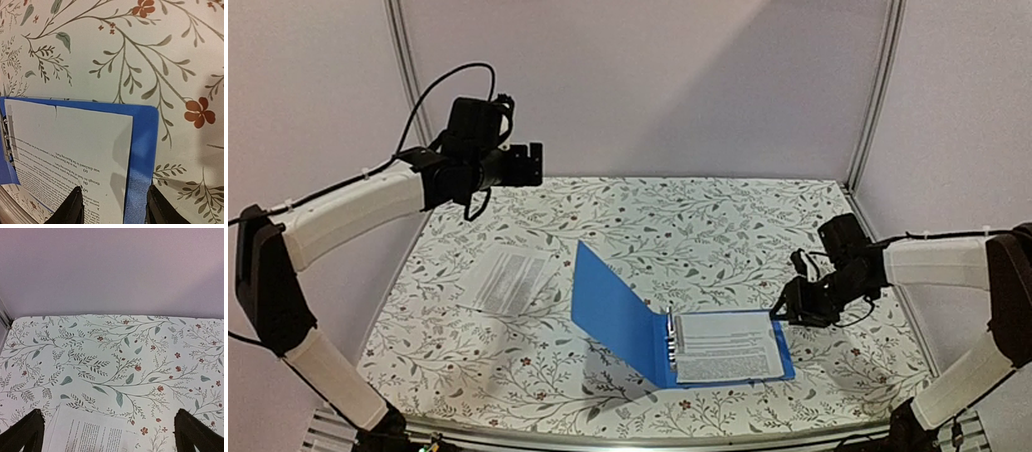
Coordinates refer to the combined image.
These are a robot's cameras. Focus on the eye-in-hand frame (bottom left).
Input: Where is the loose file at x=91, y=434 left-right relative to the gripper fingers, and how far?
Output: The lateral offset of the loose file at x=91, y=434 from the gripper fingertips is 3.6 cm to the left.
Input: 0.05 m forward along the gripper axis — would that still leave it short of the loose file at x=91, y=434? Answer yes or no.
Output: yes
